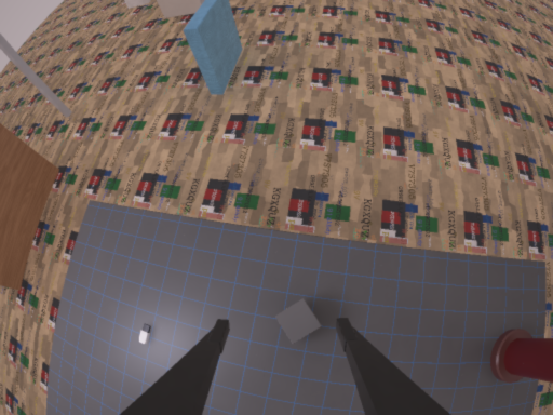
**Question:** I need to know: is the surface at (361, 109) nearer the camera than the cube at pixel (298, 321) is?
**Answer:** No.

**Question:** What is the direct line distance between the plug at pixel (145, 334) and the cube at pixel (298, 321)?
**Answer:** About 25.3 centimetres.

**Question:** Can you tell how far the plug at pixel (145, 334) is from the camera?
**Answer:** About 40.0 centimetres.

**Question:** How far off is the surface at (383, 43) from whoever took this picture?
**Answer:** About 142.7 centimetres.

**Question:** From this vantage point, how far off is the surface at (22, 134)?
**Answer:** About 165.9 centimetres.

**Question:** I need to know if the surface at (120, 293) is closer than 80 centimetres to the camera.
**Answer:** Yes.

